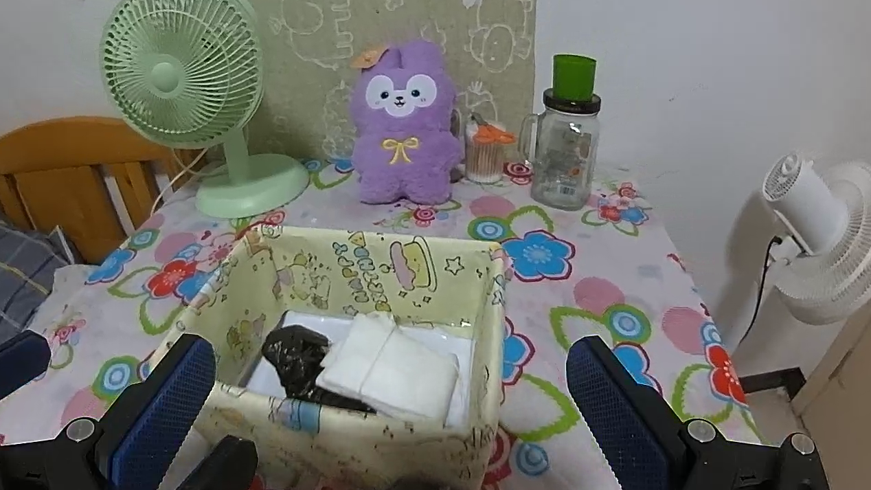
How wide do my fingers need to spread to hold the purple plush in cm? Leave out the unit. 12.0
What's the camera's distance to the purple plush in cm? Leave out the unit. 50.9
